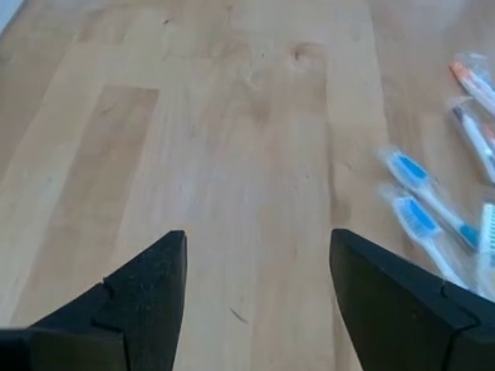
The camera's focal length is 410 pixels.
From the look of it, the toothbrush near (408, 172) is 27.9 cm from the camera.
Compared with the jaws, the toothbrush near (408, 172) is off to the right.
